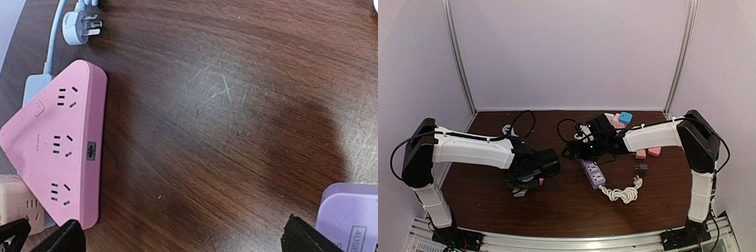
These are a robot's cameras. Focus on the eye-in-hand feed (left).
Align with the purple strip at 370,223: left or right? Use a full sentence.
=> Horizontally, the purple strip at 370,223 is offset from the gripper to the right.
